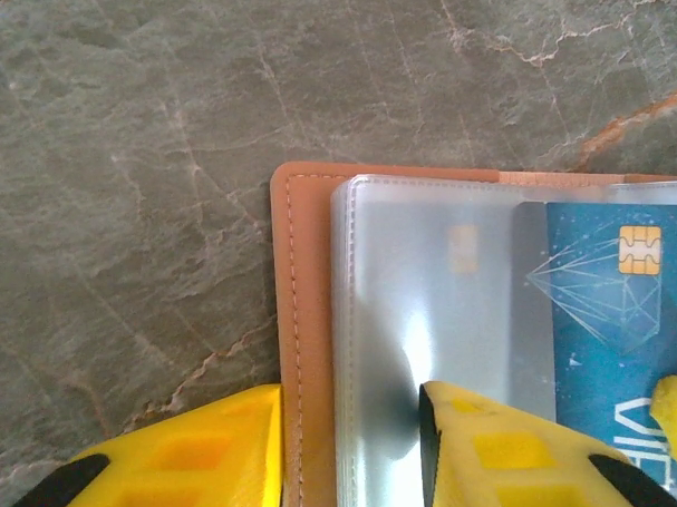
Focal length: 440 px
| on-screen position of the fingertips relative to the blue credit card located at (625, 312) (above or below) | Below. |
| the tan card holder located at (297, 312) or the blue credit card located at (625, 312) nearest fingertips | The tan card holder. |
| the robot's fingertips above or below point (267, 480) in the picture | Above. |
